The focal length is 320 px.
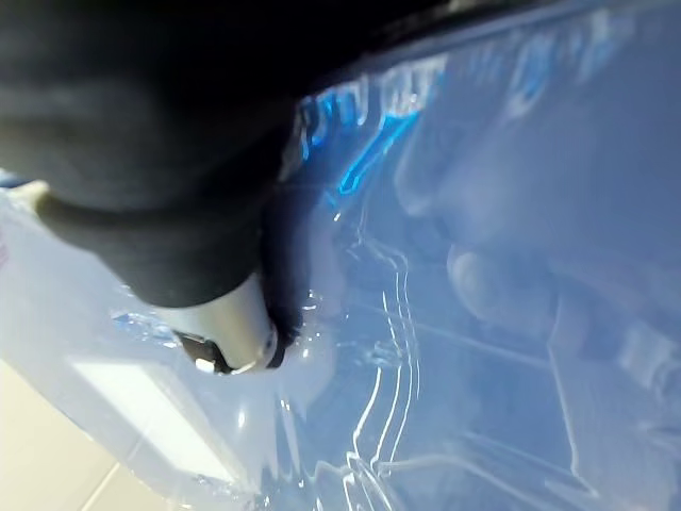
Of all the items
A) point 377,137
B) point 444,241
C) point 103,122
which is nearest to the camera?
point 103,122

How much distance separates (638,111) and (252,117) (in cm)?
8.7

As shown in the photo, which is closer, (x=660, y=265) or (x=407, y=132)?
(x=407, y=132)

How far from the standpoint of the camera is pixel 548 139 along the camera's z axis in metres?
0.061

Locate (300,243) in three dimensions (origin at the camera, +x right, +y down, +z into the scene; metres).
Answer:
(-0.010, -0.008, 0.105)

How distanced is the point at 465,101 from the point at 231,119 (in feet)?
0.152

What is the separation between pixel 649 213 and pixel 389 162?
0.087 metres

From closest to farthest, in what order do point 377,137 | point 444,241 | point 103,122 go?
1. point 103,122
2. point 377,137
3. point 444,241

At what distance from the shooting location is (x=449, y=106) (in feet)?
0.207

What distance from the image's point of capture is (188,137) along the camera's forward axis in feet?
0.203

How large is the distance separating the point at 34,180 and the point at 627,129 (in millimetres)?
123

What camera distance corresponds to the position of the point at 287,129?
81 millimetres

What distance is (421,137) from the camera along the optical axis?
0.069 meters

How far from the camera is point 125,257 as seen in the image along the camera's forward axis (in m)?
0.071

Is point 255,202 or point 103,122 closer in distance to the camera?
point 103,122

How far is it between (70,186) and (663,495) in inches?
11.35

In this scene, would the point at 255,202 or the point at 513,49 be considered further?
the point at 255,202

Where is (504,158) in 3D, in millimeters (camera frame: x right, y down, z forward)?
(36, -23, 67)

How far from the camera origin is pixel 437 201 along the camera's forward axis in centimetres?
8.1

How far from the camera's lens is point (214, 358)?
0.114 metres

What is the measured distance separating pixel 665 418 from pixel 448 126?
187mm

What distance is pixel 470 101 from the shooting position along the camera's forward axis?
0.201ft

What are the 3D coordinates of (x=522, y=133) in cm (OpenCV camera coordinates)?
(3.7, -2.6, 6.2)
